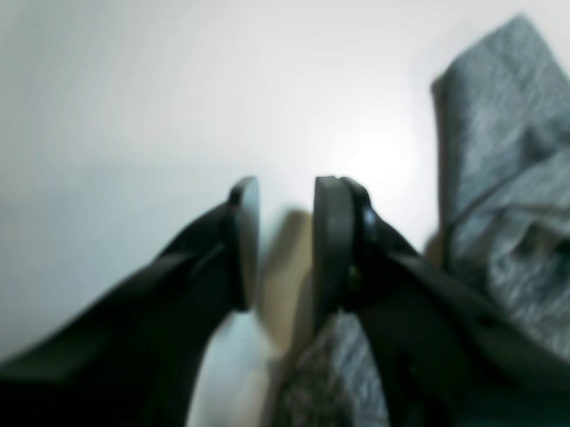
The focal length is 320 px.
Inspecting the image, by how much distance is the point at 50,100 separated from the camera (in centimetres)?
13.7

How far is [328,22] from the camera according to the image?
152 millimetres

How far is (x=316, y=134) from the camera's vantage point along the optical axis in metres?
0.137

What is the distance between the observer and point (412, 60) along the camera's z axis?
0.148 m

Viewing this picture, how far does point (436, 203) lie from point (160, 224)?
111mm

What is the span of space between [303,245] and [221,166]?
0.151 ft

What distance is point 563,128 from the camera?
0.447 feet

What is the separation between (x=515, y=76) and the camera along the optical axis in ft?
0.461

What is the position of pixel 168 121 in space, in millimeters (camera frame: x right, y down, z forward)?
(-49, -39, 137)

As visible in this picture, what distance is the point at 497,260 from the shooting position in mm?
119

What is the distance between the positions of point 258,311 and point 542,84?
0.156 m

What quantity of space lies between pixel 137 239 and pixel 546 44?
19.6 centimetres

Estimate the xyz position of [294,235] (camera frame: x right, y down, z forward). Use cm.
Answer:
(0.4, 0.9, 12.7)

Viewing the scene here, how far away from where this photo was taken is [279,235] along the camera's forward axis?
127 mm

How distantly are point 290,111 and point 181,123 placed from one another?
4.6 centimetres

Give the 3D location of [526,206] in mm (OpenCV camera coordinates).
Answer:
(98, -3, 128)

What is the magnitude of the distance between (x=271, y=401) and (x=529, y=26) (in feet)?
0.637

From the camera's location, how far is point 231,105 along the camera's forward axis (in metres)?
0.140
